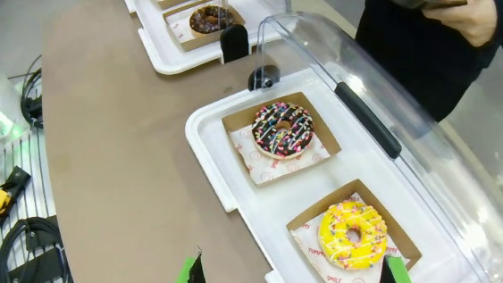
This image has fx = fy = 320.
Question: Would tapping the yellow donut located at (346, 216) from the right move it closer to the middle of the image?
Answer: Yes

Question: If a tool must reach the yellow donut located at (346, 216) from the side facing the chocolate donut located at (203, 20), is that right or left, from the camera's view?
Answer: Left

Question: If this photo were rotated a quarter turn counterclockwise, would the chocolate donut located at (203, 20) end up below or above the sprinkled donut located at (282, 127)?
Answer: Below

